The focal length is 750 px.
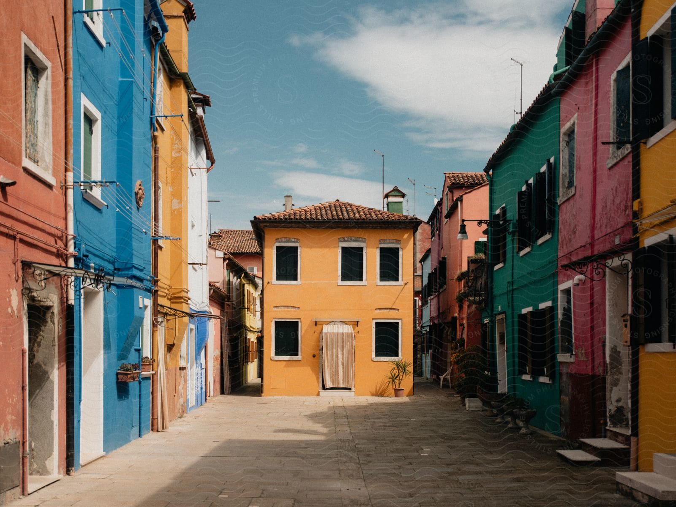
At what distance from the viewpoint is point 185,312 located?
17.3m

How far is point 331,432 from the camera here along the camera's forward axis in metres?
15.2

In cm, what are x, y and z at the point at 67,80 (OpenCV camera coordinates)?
(-346, -222, 953)

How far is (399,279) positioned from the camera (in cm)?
2672

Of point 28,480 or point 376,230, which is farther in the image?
point 376,230

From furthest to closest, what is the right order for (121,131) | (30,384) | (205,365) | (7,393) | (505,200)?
(205,365)
(505,200)
(121,131)
(30,384)
(7,393)

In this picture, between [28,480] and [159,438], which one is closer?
[28,480]

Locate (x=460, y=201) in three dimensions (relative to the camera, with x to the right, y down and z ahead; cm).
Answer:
(427, -180, 2606)

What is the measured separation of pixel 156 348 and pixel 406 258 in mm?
13090

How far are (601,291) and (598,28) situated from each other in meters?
3.96

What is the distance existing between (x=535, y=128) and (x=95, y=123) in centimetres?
919

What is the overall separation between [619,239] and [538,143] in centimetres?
580

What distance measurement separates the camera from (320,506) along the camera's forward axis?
7897 mm

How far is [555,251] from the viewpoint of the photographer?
46.2 feet

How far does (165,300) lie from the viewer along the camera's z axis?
55.8 ft

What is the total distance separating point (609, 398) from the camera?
10.9 m

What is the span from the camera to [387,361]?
26.4 meters

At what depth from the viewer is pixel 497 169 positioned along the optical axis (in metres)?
20.0

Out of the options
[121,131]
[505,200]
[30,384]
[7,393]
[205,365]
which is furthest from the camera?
[205,365]

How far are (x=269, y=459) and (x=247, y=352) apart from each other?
28813 mm

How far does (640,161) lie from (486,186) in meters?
16.9

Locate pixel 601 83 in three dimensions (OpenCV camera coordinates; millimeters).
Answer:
(4049, -2612, 11522)

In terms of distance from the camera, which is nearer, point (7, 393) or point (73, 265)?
point (7, 393)
